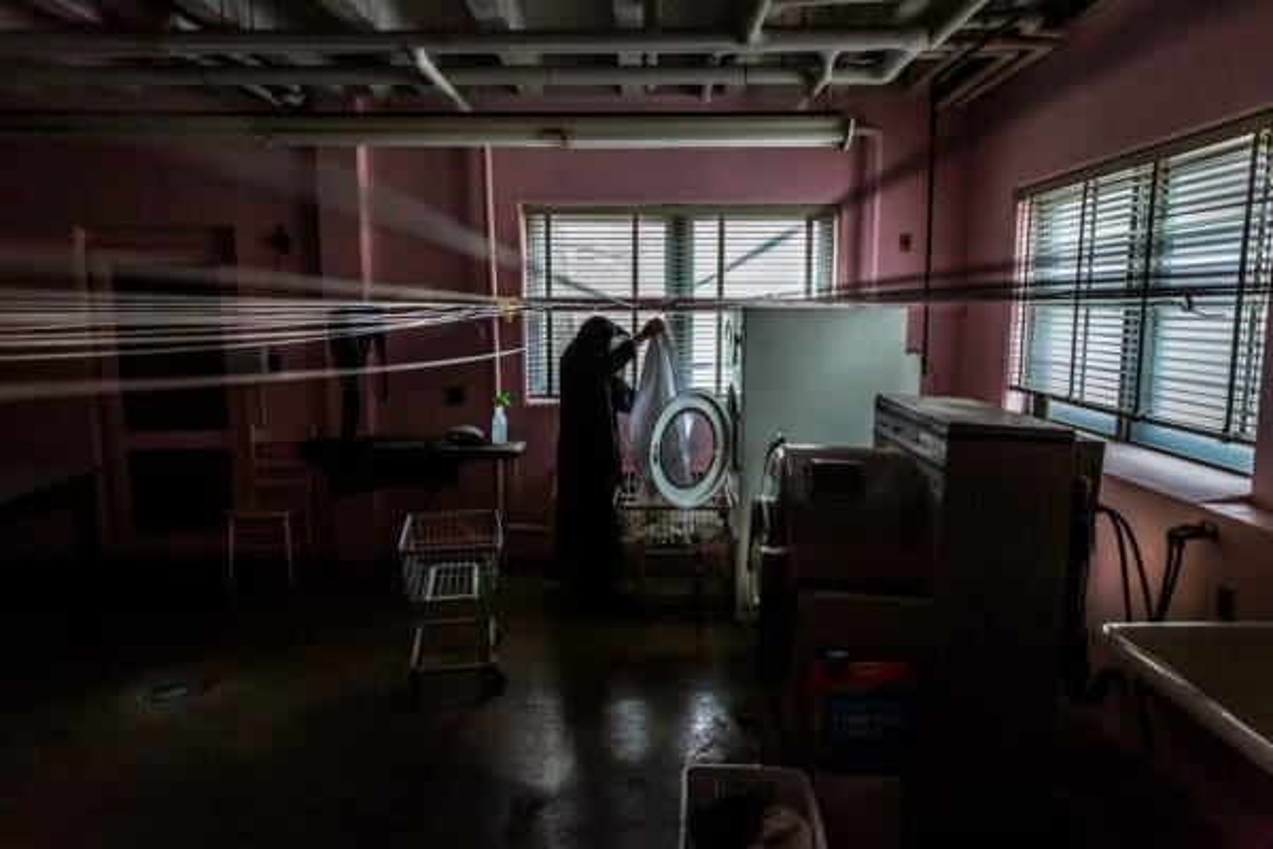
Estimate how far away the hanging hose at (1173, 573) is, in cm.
242.4
